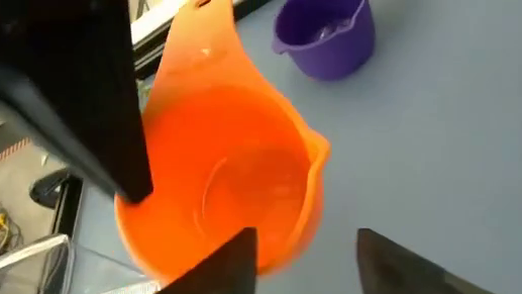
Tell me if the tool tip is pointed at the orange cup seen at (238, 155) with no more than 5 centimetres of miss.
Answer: Yes.
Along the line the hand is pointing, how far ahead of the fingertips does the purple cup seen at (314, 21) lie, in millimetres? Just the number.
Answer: 248
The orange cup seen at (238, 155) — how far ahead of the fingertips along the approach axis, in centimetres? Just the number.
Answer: 5.0
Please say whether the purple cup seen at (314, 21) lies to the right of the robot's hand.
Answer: Yes.
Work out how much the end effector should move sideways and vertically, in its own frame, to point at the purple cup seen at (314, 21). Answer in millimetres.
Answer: right: 23, up: 96
